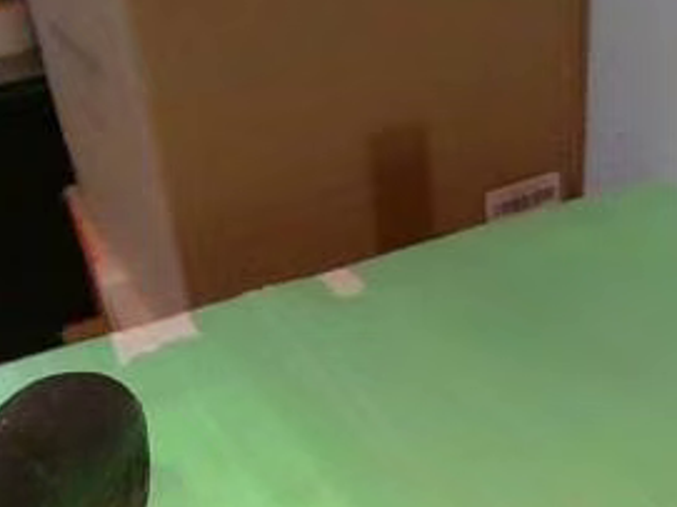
> Find the real distance, not the image one, between the point at x=111, y=3 and the point at x=201, y=498. In meters, please. Round it.
0.31 meters
> So how far away from us is the point at x=660, y=375 in this picture? In meters, please. Round it.
0.48 meters
> quick q: the point at x=503, y=198 under 1 meter from the cam?
Yes
> Which sits further from the lens, the point at x=311, y=243 or the point at x=201, y=498?
The point at x=311, y=243
> Let me know whether the point at x=393, y=181 is farther from the camera than 0.5 meters.
Yes
> How far does the point at x=660, y=375 sit from the point at x=418, y=435? In meters, please. Round it.
0.12 meters
> how far is the point at x=393, y=181 from the point at x=503, y=198 in real life
In meters, please. Round it.
0.10 meters
> Which is the more faraway one, the point at x=111, y=3 or the point at x=418, y=435?
The point at x=111, y=3
